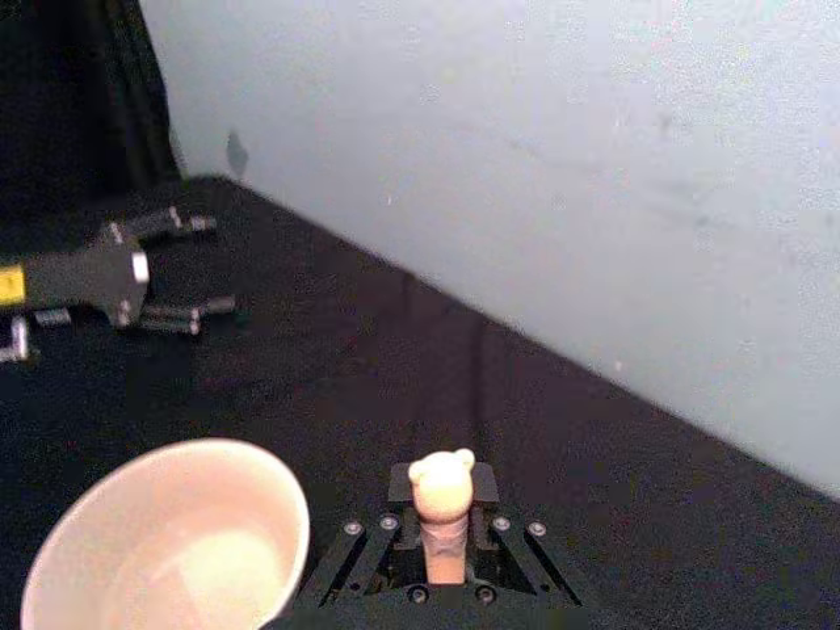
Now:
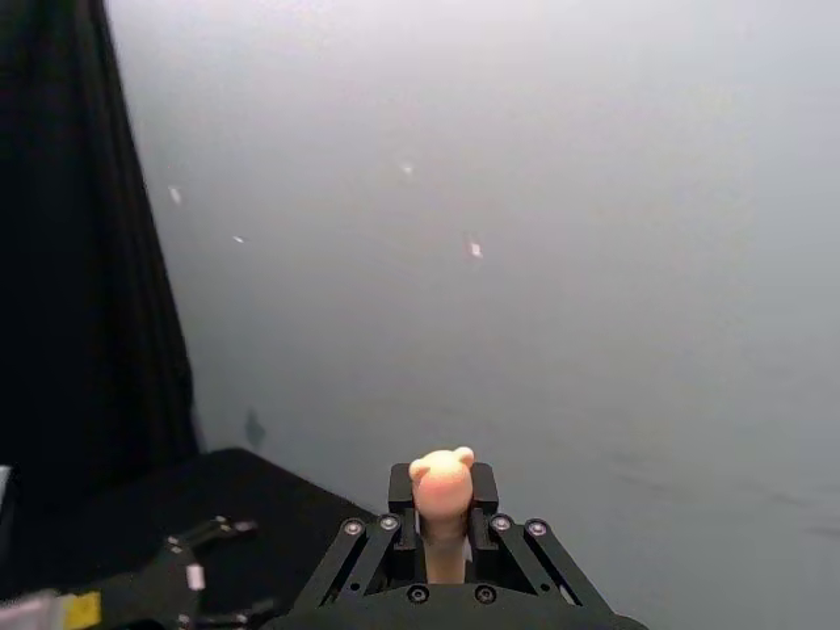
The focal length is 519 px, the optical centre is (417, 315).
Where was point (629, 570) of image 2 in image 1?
[639, 317]
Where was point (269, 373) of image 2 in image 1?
[249, 80]
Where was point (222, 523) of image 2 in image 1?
[176, 217]
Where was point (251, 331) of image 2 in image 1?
[224, 22]
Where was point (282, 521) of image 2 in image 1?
[263, 248]
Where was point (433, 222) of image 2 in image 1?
out of view
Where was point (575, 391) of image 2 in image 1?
[630, 91]
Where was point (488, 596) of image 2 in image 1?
on the gripper
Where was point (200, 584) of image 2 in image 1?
[146, 276]
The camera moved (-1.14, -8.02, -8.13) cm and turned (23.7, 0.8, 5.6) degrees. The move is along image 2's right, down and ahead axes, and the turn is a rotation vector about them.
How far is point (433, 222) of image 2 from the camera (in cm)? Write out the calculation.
In image 1: out of view, so can't triangulate
Depth by eye ≈ 52.5 cm
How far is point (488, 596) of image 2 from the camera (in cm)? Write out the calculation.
In image 1: it moves with the camera, so can't triangulate
Depth by eye ≈ 9.8 cm
